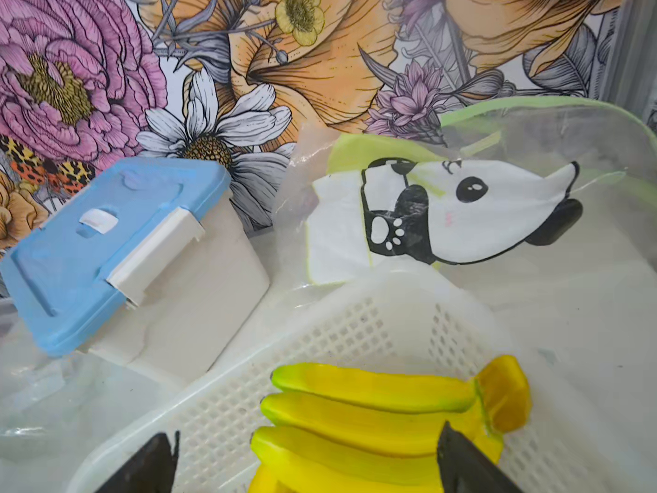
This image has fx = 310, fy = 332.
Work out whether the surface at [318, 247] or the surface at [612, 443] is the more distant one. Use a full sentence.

Seen from the camera, of the surface at [318, 247] and the surface at [612, 443] the further one is the surface at [318, 247].

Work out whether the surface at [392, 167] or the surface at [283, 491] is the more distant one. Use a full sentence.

Seen from the camera, of the surface at [392, 167] and the surface at [283, 491] the further one is the surface at [392, 167].

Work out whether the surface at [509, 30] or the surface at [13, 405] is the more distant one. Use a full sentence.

Seen from the camera, of the surface at [509, 30] and the surface at [13, 405] the further one is the surface at [13, 405].

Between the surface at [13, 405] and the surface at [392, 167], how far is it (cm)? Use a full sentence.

The straight-line distance between the surface at [392, 167] and the surface at [13, 405] is 73.8 cm.

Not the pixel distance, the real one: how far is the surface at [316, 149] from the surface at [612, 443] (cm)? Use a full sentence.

The Euclidean distance from the surface at [316, 149] to the surface at [612, 443] measures 34.6 cm.

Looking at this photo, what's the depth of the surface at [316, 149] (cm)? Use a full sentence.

In camera coordinates, the surface at [316, 149] has a depth of 39.3 cm.

